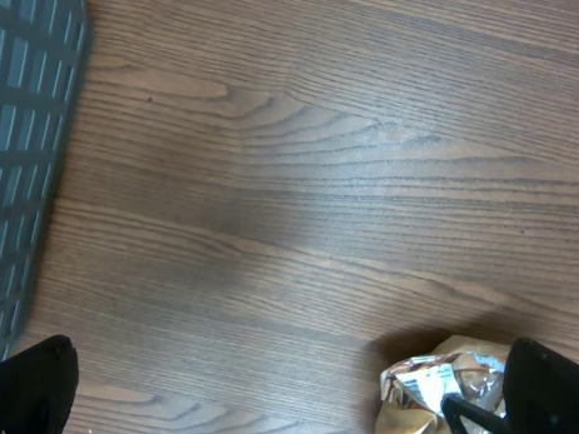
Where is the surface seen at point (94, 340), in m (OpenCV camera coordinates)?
(-0.179, 0.114, 0.369)

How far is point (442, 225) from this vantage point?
0.36 metres

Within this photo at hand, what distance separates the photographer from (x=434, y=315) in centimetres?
37.4

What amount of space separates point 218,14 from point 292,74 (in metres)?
0.08

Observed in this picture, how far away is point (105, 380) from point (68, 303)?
0.08m

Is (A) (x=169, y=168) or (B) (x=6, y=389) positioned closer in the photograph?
(B) (x=6, y=389)

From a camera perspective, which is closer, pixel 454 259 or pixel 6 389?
pixel 6 389

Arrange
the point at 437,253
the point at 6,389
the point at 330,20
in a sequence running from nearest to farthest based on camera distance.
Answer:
1. the point at 6,389
2. the point at 330,20
3. the point at 437,253

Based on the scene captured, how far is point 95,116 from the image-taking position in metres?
0.34

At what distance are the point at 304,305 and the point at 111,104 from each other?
0.24 meters

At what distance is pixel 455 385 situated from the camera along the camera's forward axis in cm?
34.2

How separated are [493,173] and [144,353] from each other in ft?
1.16

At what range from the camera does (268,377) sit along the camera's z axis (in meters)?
0.38

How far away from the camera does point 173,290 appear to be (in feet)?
1.20

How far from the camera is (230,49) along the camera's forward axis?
0.34 metres

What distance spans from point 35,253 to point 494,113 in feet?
1.34

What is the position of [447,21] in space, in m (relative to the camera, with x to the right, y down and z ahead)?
(0.133, -0.165, 0.343)

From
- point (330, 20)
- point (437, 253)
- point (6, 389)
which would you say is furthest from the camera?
point (437, 253)

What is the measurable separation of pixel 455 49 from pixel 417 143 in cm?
8.5

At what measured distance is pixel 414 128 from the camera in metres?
0.35

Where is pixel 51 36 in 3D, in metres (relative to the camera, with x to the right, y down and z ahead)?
(-0.151, -0.114, 0.254)

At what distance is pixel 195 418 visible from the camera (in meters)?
0.38

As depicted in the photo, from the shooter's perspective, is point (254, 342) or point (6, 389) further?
point (254, 342)
